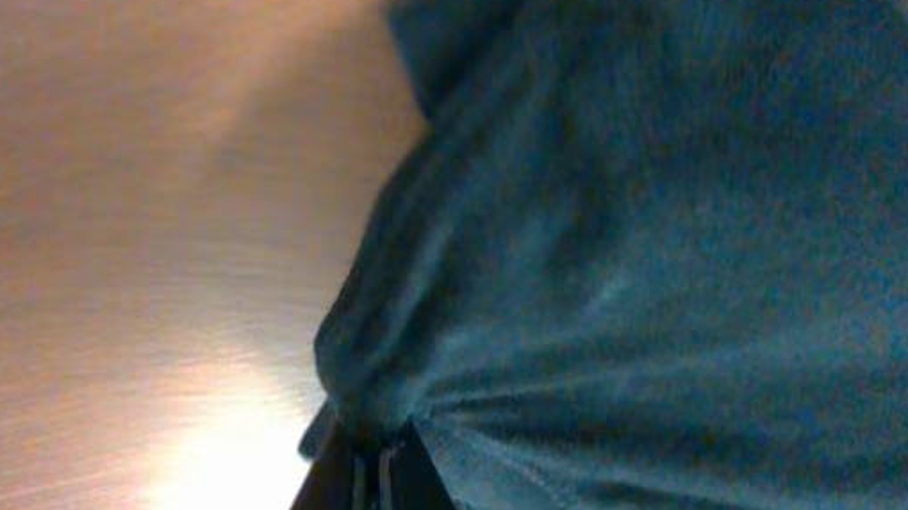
* **the black cloth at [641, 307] side relative to gripper (left/right):** Right.
* **tool tip to the black cloth along axis:** 1.1 in.
